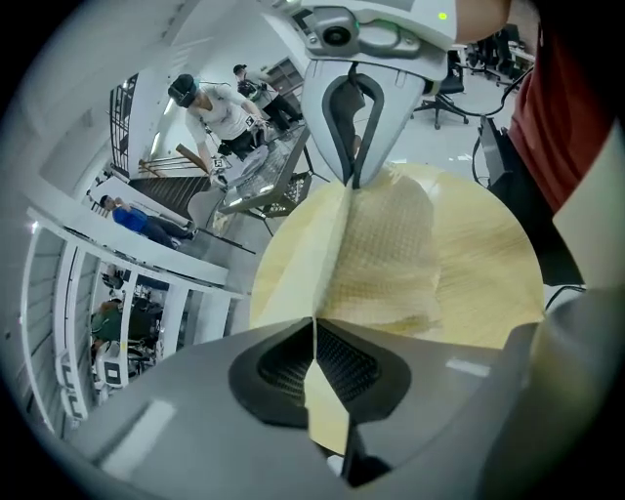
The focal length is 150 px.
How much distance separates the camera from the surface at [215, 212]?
Depth: 55.7 in.
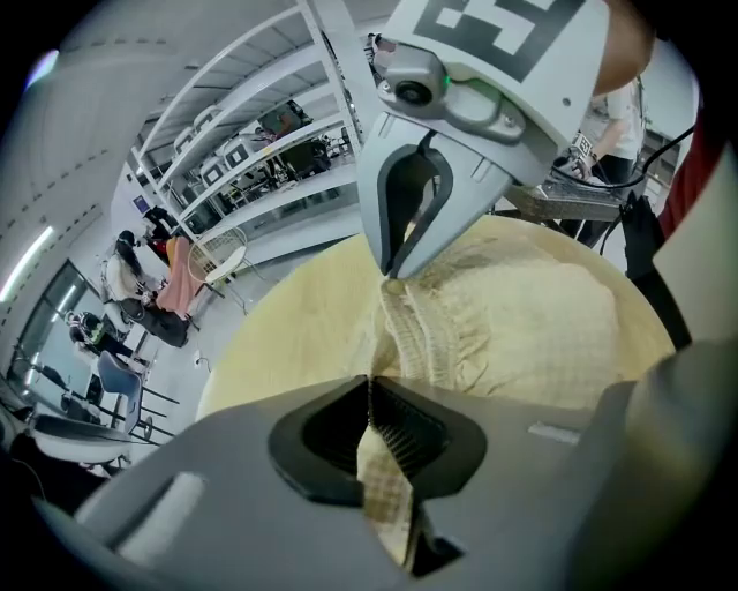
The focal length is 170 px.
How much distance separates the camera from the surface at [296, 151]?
Depth: 56.7 in.
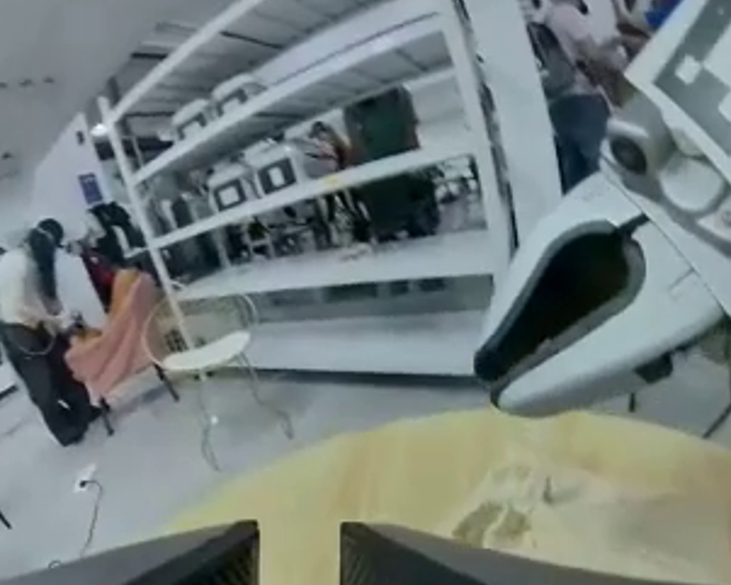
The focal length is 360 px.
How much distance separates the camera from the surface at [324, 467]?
Depth: 12.9 in.
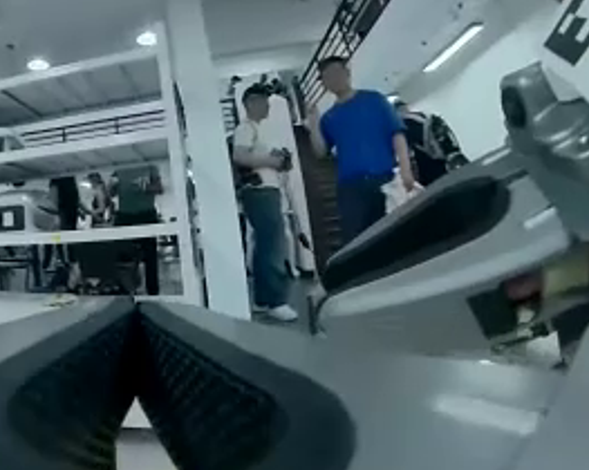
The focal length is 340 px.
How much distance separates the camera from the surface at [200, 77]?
Depth: 73.2 in.
